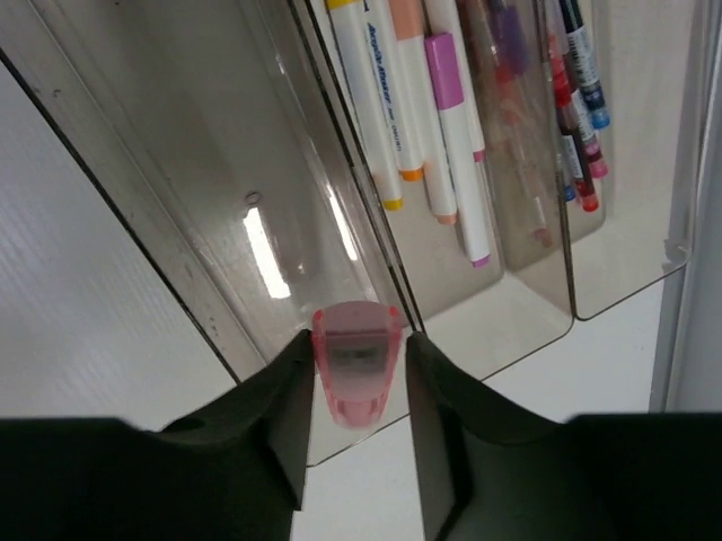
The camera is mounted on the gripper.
(1) Is the gap between the fingertips and the white marker located at 440,45 smaller than 86 mm? True or false?
Solution: False.
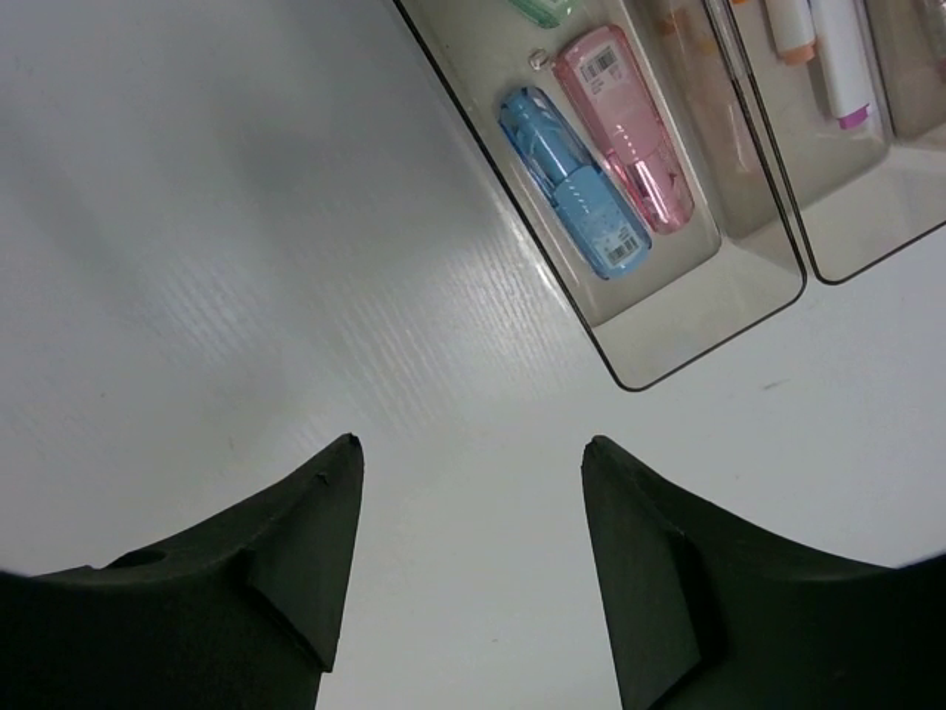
(2) Is the gap between the fingertips and the white marker located at 843,52 smaller than 100 mm? True or false?
Solution: False.
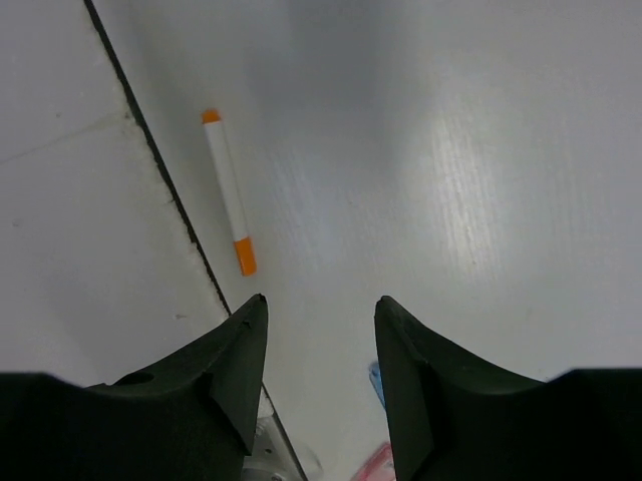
(3) Is the gap between the fingertips and the orange marker located at 213,124 smaller than 100 mm? True or false?
Solution: False.
